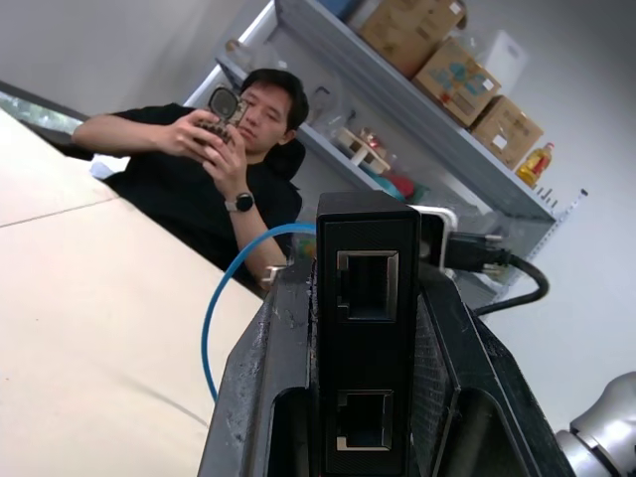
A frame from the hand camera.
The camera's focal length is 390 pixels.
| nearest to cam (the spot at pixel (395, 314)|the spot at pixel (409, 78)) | The spot at pixel (395, 314) |
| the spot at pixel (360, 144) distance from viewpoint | 1724 mm |
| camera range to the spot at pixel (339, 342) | 75 mm |
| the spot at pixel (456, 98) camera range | 1496 mm |
